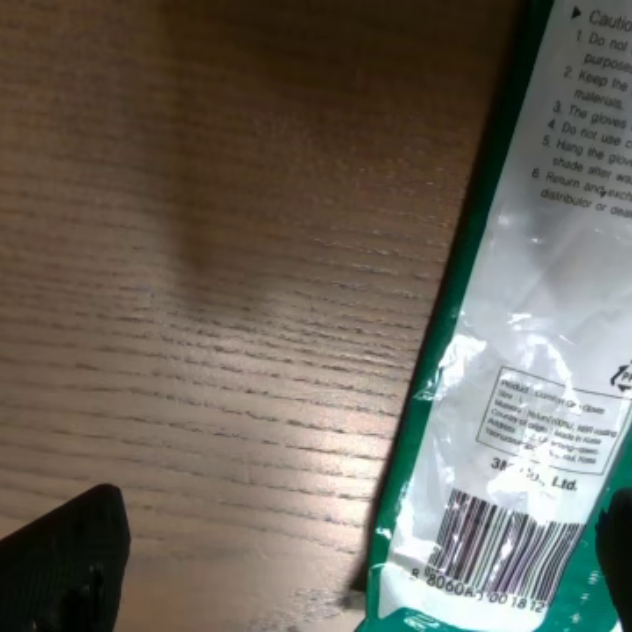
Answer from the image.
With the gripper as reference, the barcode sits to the right.
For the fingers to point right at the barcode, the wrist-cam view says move down.
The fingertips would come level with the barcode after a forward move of 0.038 m.
